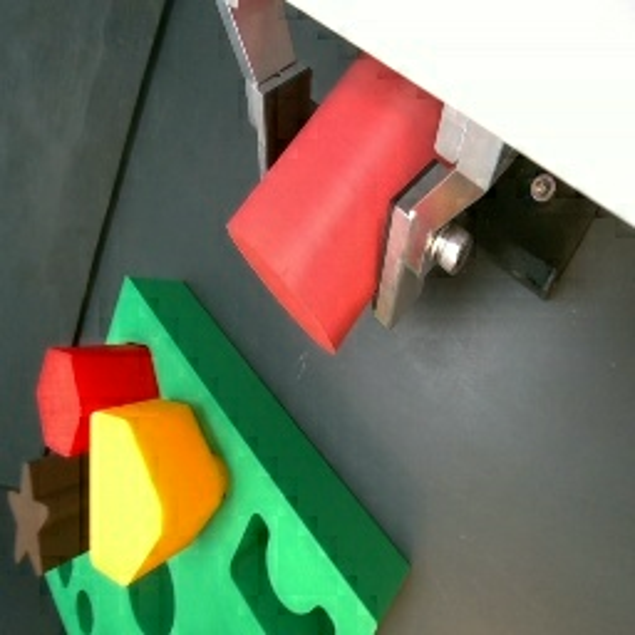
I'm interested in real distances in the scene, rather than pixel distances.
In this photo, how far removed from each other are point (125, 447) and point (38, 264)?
0.838ft

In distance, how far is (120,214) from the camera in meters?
0.361

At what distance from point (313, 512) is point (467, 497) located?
3.18 inches

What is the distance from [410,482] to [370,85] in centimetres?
15.8

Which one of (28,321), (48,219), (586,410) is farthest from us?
(28,321)

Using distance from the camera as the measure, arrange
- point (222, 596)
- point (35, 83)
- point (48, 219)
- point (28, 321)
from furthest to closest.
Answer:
point (28, 321) > point (48, 219) > point (35, 83) > point (222, 596)

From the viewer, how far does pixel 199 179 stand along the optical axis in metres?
0.306

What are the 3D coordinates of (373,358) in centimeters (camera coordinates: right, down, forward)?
(3.7, 1.7, 23.0)

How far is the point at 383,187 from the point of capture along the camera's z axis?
0.410ft

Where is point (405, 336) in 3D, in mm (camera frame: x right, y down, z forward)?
(54, 7, 219)

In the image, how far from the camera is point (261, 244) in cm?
12.4

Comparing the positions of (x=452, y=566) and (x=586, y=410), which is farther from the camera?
(x=452, y=566)

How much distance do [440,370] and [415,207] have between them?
0.116m

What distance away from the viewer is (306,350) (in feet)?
0.833

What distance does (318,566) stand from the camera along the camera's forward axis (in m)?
0.192

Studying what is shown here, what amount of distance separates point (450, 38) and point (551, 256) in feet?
0.451

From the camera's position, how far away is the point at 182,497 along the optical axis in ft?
0.622

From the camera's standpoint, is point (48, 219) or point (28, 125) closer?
point (28, 125)

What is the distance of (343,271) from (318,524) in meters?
0.121

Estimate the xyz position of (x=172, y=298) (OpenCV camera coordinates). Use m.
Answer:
(-0.101, -0.012, 0.285)

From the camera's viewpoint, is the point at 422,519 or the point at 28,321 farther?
the point at 28,321

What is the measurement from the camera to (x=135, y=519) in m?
0.188

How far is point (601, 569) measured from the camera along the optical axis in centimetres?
17.2
